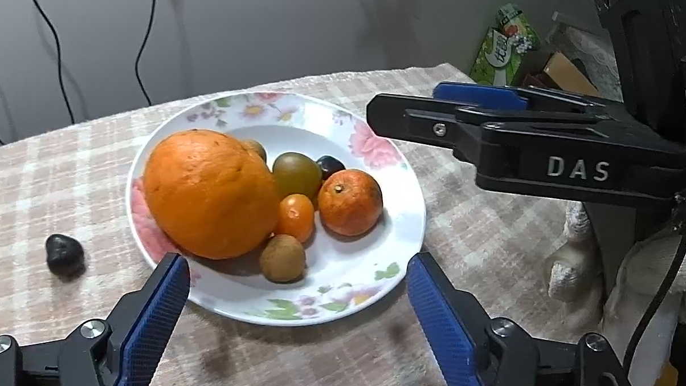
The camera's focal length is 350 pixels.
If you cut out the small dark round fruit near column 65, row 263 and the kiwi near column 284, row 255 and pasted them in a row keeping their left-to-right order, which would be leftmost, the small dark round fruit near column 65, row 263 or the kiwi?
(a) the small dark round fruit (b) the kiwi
a
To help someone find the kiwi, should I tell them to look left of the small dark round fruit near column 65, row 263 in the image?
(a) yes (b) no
b
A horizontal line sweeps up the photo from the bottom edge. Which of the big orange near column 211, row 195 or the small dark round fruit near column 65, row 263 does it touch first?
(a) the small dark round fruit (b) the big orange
a
